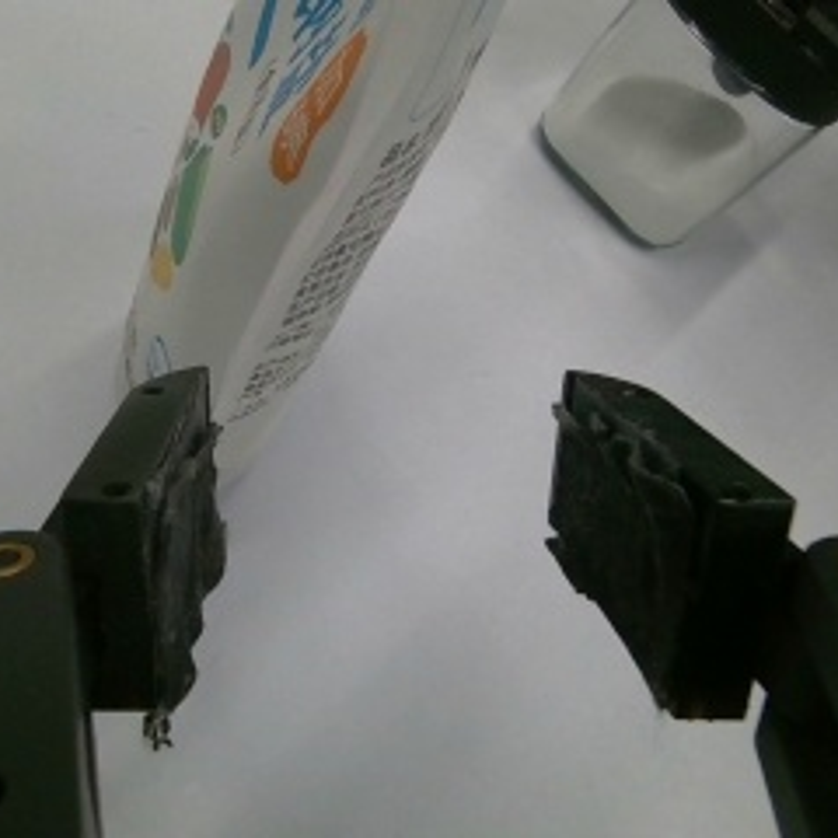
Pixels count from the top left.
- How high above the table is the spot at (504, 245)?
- approximately 0.0 cm
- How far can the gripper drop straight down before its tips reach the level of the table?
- approximately 6.9 cm
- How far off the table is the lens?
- approximately 16.4 cm
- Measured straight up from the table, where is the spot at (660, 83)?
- approximately 4.6 cm
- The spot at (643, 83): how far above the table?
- approximately 4.2 cm
